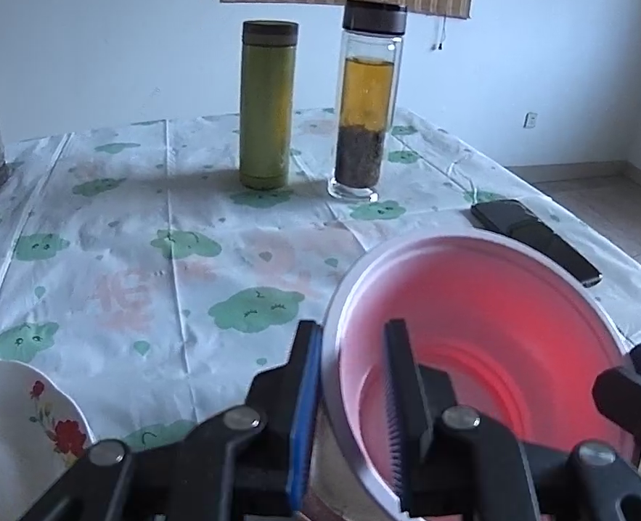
Q: Looking at this photo, what's the depth of point x=100, y=32?
a. 1.38 m
b. 0.61 m
c. 0.41 m
d. 0.92 m
A: a
Q: distance from camera to point x=246, y=2?
a. 14.80 m
b. 1.54 m
c. 3.28 m
d. 6.96 m
A: b
Q: Find the depth of point x=349, y=456.
a. 0.10 m
b. 0.05 m
A: a
Q: ok so point x=300, y=78 and point x=237, y=384, which one is further away from the camera in this shot
a. point x=237, y=384
b. point x=300, y=78
A: b
